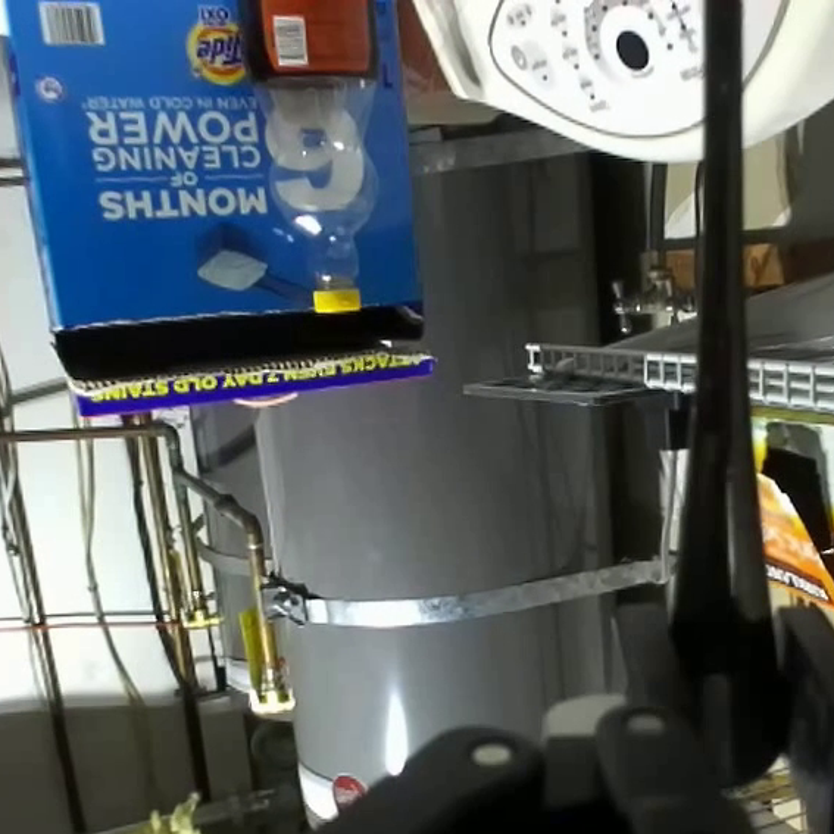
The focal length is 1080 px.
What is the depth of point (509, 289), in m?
1.38
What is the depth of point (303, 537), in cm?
142.9
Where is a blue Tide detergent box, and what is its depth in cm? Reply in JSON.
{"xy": [209, 112], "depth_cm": 84.1}
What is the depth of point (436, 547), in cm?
136.9
